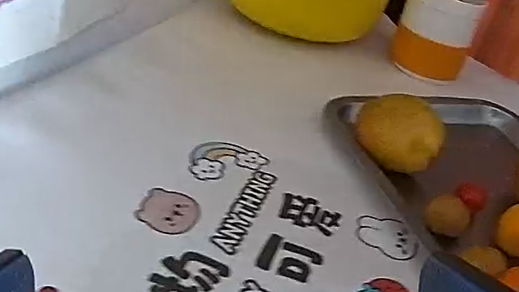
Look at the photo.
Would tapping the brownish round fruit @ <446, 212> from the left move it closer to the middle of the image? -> no
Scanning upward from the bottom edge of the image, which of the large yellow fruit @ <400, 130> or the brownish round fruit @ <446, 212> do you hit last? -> the large yellow fruit
